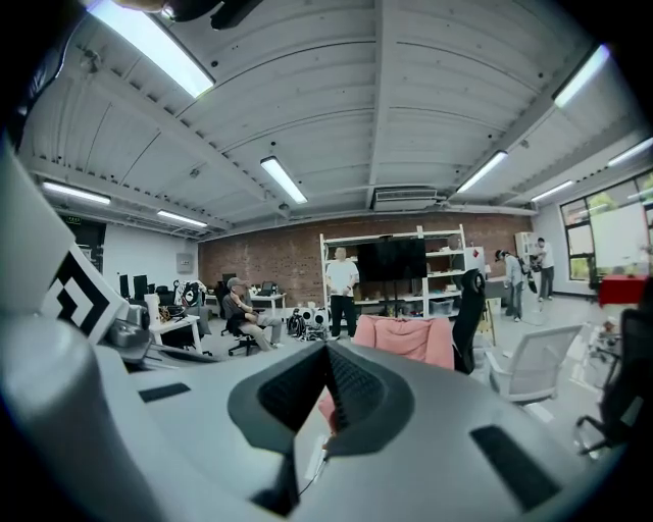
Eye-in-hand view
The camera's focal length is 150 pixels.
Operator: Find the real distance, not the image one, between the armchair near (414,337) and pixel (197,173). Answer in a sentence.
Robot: Pixel (197,173) lies at a distance from the armchair near (414,337) of about 336 cm.
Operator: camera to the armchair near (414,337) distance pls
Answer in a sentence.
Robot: The picture puts the armchair near (414,337) at a depth of 86 cm.
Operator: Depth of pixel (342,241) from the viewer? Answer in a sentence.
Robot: The distance between the lens and pixel (342,241) is 304 cm.
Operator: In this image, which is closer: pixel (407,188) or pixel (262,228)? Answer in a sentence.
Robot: Of pixel (407,188) and pixel (262,228), nearest the camera position is pixel (407,188).
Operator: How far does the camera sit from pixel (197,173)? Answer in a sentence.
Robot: The camera's distance to pixel (197,173) comes out to 177 cm.
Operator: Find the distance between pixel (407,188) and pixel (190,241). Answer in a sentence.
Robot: Measured in 3D, the distance from pixel (407,188) to pixel (190,241) is 631 cm.
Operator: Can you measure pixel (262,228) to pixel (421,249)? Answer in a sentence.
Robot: Taking depth into account, pixel (262,228) and pixel (421,249) are 371 cm apart.
